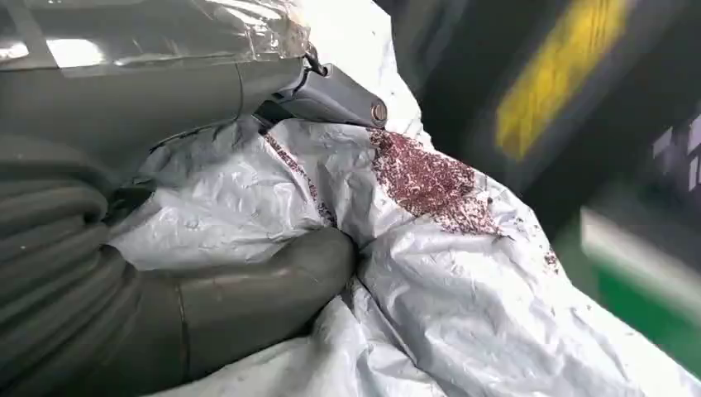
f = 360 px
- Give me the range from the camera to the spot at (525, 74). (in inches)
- about 8.2 in
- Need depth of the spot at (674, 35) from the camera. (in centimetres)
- about 17.7 cm
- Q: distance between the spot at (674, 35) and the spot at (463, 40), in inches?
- about 4.1 in
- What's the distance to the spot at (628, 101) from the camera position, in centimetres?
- about 19.6 cm
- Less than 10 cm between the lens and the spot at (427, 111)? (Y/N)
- N
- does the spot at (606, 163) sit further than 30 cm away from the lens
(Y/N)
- N
